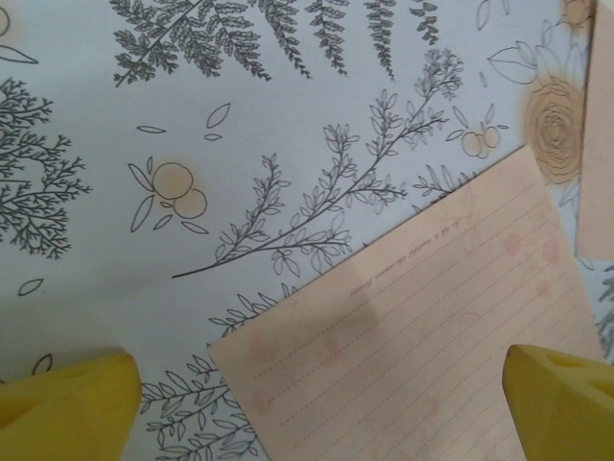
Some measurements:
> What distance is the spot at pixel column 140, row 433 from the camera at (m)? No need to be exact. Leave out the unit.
0.10
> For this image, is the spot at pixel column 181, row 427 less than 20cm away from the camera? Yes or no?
Yes
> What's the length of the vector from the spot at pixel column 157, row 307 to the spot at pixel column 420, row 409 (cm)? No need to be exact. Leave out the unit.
9
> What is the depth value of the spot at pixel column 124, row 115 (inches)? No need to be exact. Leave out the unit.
4
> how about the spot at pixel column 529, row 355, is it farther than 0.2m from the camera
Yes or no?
No
